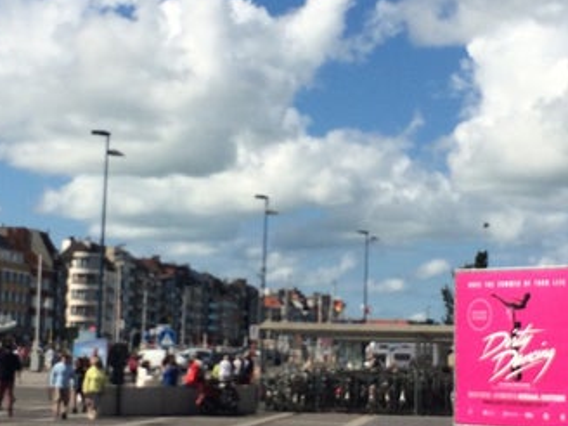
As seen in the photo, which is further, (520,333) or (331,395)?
(331,395)

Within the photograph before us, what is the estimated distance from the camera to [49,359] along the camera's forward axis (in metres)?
65.1

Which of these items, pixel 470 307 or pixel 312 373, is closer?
pixel 470 307

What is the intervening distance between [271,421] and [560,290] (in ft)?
23.7

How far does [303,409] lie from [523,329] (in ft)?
28.7

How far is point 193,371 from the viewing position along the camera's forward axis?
1270 inches

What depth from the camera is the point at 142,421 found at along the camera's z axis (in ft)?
93.7

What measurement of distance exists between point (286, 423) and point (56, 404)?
495 centimetres

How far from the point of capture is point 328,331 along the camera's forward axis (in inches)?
1440

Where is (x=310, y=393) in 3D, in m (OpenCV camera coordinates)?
(0.69, 4.64, 34.80)

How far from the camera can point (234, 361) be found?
43999mm

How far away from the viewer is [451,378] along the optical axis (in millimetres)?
33732

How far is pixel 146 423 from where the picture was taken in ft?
91.8

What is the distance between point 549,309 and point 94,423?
9506mm

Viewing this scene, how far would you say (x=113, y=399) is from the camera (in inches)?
1199

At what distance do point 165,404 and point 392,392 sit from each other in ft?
19.7

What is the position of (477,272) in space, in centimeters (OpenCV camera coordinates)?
(406, 126, 2853)

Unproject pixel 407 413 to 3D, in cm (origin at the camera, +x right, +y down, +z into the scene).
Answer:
(309, 499, 3389)

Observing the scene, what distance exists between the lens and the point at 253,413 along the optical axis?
33278 millimetres

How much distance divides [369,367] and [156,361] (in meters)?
30.3
